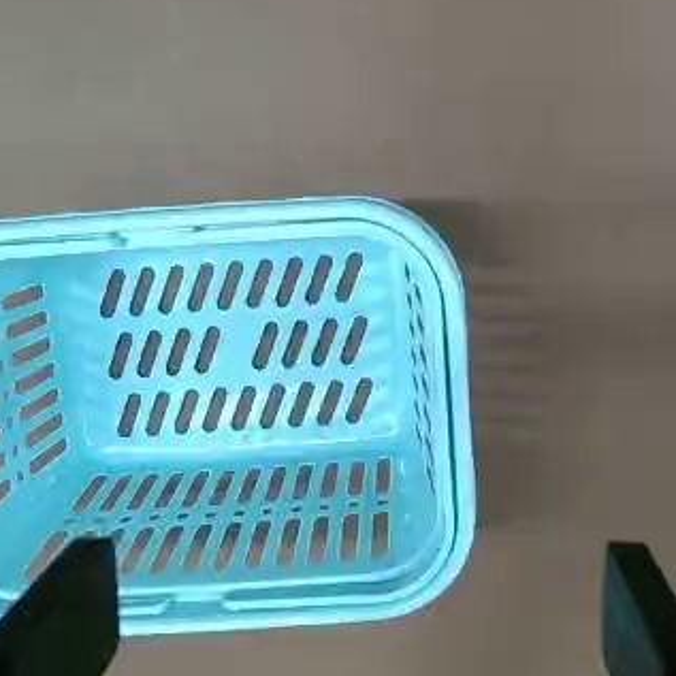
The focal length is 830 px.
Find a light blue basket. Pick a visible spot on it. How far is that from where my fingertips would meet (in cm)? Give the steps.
Where the fingertips would meet: at (365, 555), depth ≈ 15.6 cm
Light blue basket: at (222, 387), depth ≈ 62.3 cm
Ahead = object depth − fingertip depth = 62.3 − 15.6 = 46.7 cm
Right of the fingertips ≈ -13.2 cm
Down from the fingertips ≈ 2.5 cm
Straight-line distance = √(ahead² + right² + down²) = √(46.7² + (-13.2)² + 2.5²) = 48.6 cm
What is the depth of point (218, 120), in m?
0.59
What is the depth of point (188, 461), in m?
0.62
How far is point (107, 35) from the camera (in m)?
0.58
